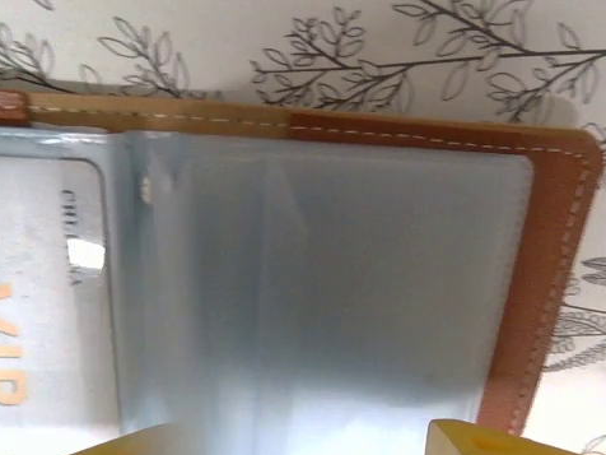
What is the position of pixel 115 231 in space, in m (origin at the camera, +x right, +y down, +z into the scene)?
(-0.032, 0.001, 0.086)

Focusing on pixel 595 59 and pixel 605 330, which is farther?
pixel 605 330

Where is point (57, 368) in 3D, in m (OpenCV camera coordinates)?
(-0.046, 0.027, 0.092)

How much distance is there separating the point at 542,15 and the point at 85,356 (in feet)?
0.343

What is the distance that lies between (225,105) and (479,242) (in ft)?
0.169

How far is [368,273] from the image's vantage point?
0.299 ft

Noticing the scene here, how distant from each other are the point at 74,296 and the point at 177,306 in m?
0.018

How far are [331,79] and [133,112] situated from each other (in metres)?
0.035

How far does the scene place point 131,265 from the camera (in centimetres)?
8.9

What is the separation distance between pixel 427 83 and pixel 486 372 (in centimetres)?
6.0

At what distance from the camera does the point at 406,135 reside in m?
0.086

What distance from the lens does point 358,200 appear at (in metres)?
0.086

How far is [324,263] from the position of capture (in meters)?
0.090

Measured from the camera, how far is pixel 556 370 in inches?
4.64

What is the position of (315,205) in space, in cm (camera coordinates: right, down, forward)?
(0.2, -0.4, 8.6)

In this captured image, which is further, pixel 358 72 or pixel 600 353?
pixel 600 353

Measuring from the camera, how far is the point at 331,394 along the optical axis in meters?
0.100

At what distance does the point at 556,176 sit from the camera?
90 mm

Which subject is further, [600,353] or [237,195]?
[600,353]

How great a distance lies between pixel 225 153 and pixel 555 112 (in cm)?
6.4

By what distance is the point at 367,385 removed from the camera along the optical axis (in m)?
0.100
